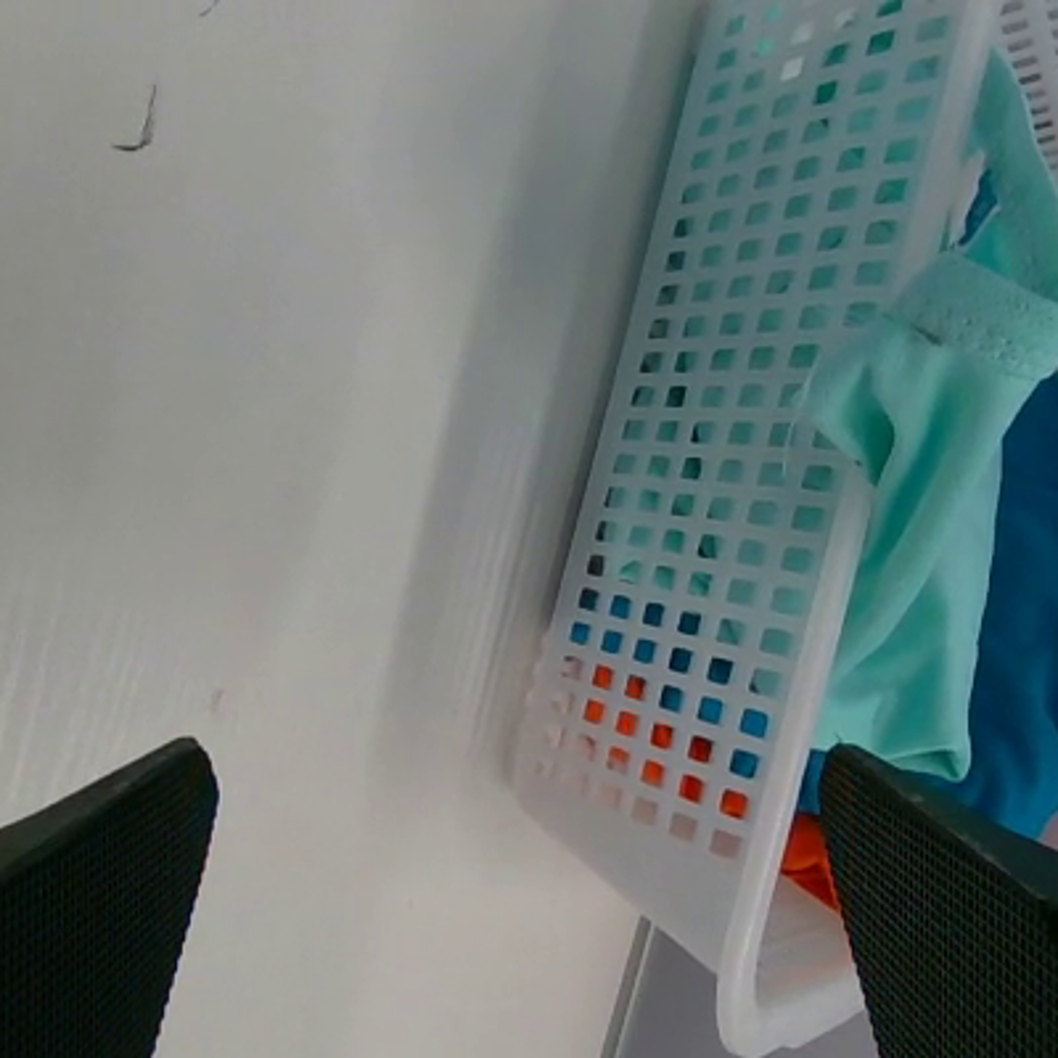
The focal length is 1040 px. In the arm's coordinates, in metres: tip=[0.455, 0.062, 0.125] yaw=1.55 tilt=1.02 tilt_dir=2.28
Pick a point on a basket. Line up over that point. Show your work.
Basket: at (815, 183)
Spot straight below the gripper: (114, 630)
Gap right in the picture ≈ 0.167 m
Gap up in the picture ≈ 0.099 m
Picture right, in the arm's axes = (cos(yaw), sin(yaw)) = (cos(1.55), sin(1.55)) = (0.021, 1.000)
Picture up, in the arm's axes = (-sin(yaw), cos(yaw)) = (-1.000, 0.021)
Move = gap right × picture right + gap up × picture up = 0.167 × (0.021, 1.000) + 0.099 × (-1.000, 0.021) = (-0.095, 0.169) m
Goal = tip + move = (0.455, 0.062) + (-0.095, 0.169) = (0.360, 0.231) m
Distance to move = √((-0.095)² + 0.169²) = 0.194 m
Lined up before moving (within 0.02 m)? 0.194 ≥ 0.02, so no
